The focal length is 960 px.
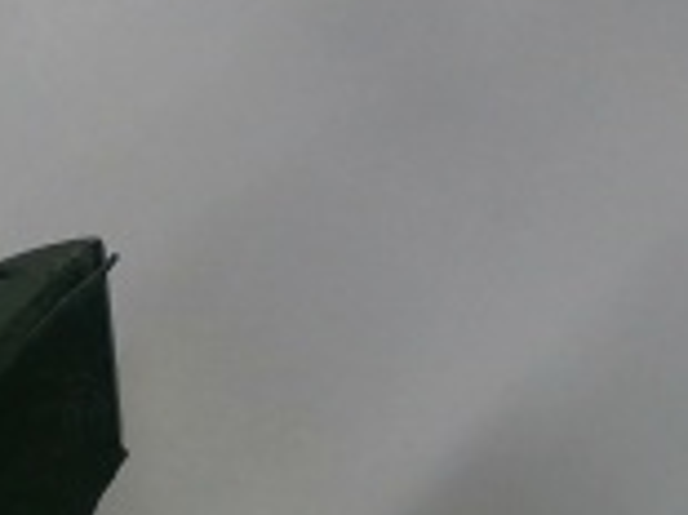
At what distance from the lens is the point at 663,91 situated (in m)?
0.180

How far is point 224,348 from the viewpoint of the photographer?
0.556ft

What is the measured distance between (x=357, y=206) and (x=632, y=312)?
0.177 ft

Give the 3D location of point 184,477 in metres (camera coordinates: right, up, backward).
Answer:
(-0.026, -0.036, -0.159)

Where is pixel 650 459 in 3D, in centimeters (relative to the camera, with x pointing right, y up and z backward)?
(4.7, -3.1, -14.4)

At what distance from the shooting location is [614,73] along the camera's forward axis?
18.4 cm

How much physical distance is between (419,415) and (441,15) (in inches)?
3.51

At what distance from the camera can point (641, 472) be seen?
0.143 meters

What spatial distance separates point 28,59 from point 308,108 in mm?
70

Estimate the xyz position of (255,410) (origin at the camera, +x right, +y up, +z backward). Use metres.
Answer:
(-0.014, -0.025, -0.162)

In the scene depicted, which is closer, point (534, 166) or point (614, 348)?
point (614, 348)

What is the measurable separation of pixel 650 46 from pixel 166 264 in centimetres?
10.3

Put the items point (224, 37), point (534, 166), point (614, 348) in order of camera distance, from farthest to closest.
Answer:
point (224, 37)
point (534, 166)
point (614, 348)

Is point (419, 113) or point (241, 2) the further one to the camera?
point (241, 2)

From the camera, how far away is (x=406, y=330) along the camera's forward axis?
164 millimetres

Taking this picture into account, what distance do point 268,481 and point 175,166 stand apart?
7.0 centimetres

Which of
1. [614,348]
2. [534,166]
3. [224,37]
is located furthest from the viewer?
[224,37]

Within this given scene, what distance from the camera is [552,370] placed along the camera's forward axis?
0.509 feet

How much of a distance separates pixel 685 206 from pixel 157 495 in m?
0.102

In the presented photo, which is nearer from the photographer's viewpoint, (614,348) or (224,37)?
(614,348)

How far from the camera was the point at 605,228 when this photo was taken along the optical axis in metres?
0.166

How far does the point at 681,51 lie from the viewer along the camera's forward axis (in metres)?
0.184

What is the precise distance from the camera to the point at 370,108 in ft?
0.629
